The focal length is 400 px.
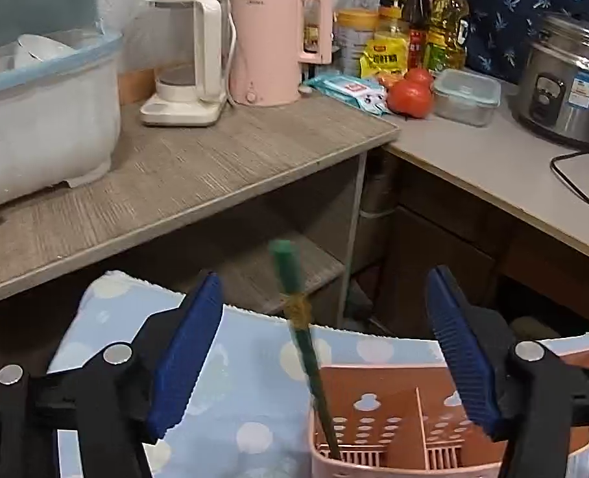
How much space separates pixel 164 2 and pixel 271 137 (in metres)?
0.290

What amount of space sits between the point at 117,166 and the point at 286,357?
0.367 meters

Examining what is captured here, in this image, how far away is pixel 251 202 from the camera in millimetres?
1048

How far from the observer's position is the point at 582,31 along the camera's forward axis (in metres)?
0.547

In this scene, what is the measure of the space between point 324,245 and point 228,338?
0.571 metres

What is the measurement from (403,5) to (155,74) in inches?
26.53

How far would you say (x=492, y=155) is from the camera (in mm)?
649

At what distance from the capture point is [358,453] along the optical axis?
0.976 ft

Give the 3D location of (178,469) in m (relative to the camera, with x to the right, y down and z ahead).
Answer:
(-0.096, 0.195, 0.282)

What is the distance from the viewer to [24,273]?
0.361 metres

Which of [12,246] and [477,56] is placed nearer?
[12,246]

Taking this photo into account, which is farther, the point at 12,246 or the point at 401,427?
the point at 12,246

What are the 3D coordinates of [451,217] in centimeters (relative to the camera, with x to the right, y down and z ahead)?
(32.4, -3.7, 78.1)

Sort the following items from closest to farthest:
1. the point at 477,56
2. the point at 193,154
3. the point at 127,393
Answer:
the point at 127,393 < the point at 193,154 < the point at 477,56

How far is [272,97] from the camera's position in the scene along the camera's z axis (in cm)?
70.9

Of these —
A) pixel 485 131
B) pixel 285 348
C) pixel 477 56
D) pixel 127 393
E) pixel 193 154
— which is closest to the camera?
pixel 127 393

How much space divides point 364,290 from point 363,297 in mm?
29

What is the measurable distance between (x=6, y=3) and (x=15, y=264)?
37.9 centimetres

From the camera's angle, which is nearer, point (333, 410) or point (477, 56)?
point (333, 410)

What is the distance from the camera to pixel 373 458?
0.297m

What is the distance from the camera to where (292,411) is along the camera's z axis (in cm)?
33.0

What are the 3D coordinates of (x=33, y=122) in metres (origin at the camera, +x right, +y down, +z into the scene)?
(-0.305, -0.119, 0.376)

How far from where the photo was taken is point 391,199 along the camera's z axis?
0.884 m
